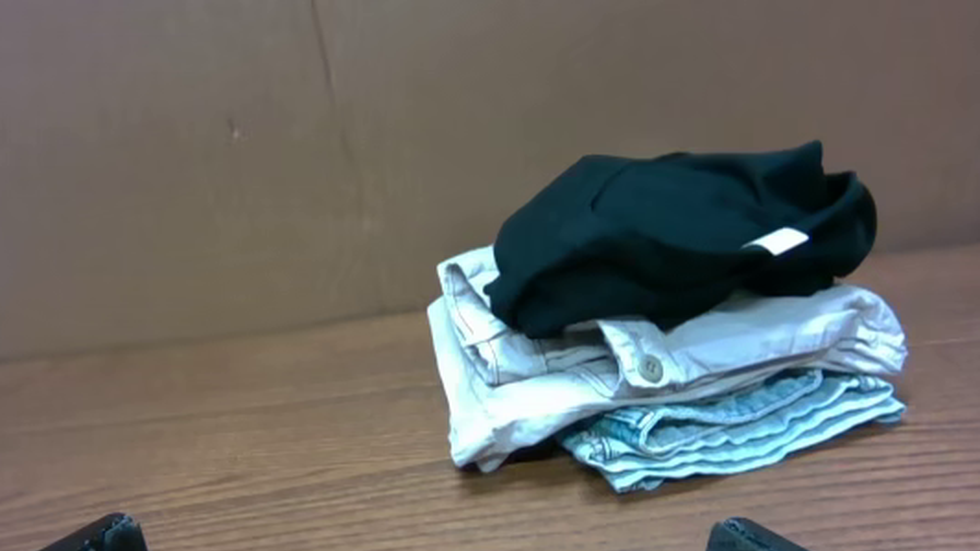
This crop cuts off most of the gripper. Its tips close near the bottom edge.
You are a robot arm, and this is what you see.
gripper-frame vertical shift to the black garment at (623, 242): down 0.9 inches
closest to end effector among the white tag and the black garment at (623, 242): the black garment
